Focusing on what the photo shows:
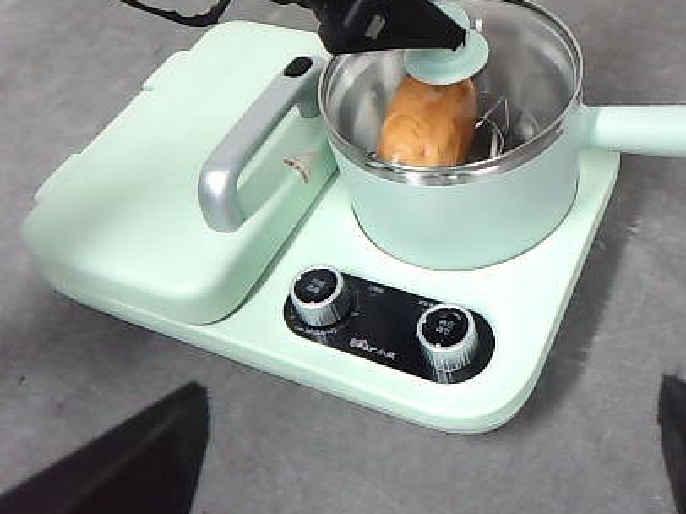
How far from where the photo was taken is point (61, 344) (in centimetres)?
58.0

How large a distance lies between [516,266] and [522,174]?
0.232 feet

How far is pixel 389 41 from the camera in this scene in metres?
0.405

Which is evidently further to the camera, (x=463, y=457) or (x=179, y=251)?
(x=179, y=251)

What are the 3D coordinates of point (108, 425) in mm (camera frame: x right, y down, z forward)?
(-151, 109, 526)

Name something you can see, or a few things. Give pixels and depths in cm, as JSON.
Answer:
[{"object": "potato", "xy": [430, 119], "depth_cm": 43.5}]

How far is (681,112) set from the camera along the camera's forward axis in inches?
16.45

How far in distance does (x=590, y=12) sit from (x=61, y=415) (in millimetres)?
553

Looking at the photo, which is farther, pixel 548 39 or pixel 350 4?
pixel 548 39

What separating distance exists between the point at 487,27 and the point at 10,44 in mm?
597

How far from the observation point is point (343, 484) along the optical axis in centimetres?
46.0

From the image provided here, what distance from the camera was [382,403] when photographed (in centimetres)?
43.5

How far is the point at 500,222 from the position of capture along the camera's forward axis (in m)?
0.435

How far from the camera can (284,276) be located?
497 millimetres

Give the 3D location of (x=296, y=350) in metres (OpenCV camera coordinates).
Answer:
(-0.027, 0.055, 0.459)

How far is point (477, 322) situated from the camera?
1.440 ft

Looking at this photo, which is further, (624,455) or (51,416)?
(51,416)

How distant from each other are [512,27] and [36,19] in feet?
2.045
